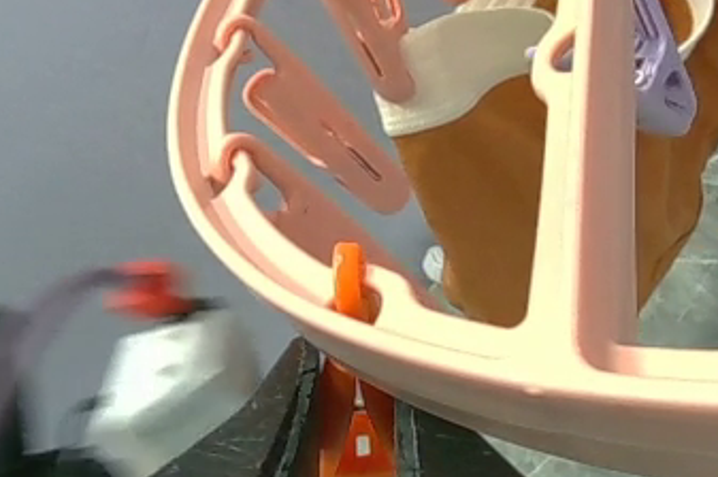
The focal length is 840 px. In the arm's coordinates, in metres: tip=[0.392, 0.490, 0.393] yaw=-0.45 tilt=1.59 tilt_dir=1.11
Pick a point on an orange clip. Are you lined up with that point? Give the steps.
Orange clip: at (359, 441)
Spot straight below the gripper: (361, 361)
Offset right in the image ≈ 0.000 m
Offset up in the image ≈ -0.016 m
Image right, in the arm's axes = (cos(yaw), sin(yaw)) = (cos(-0.45), sin(-0.45)) = (0.900, -0.435)
Image up, in the arm's axes = (-sin(yaw), cos(yaw)) = (0.435, 0.900)
Move = offset right × image right + offset up × image up = 0.000 × (0.900, -0.435) + (-0.016) × (0.435, 0.900) = (-0.007, -0.014) m
New position = tip + move = (0.392, 0.490) + (-0.007, -0.014) = (0.385, 0.476) m
Distance to move = √((-0.007)² + (-0.014)²) = 0.016 m
Lined up (within 0.02 m)? 0.016 < 0.02, so yes
